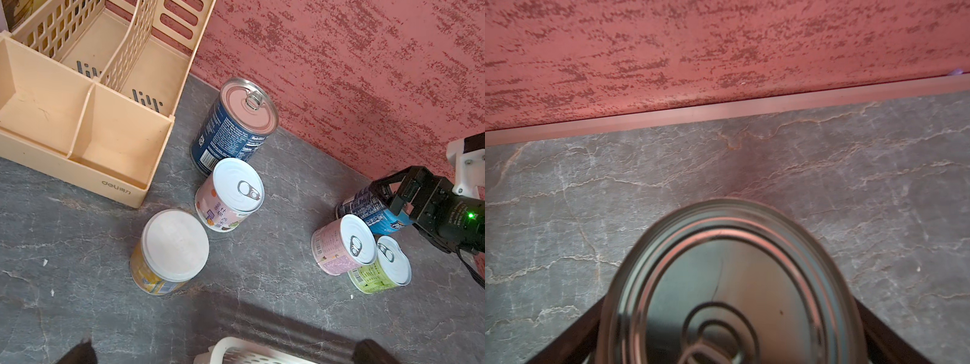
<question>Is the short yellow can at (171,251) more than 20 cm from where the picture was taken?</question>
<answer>Yes.</answer>
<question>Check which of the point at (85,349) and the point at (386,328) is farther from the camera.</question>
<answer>The point at (386,328).</answer>
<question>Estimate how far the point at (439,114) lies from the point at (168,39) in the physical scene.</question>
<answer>About 52.2 cm.</answer>
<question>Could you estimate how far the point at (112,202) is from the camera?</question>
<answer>About 30.9 cm.</answer>
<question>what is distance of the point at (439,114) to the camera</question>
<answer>About 54.7 cm.</answer>
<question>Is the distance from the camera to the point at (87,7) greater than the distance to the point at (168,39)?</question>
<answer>No.</answer>
